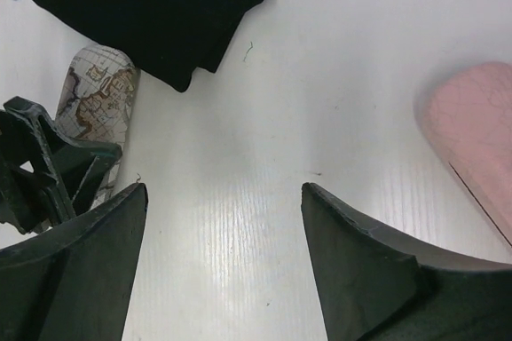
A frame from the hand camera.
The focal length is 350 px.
What's the spacing between the jaw tips and the pink case located at [476, 131]? 6.0 in
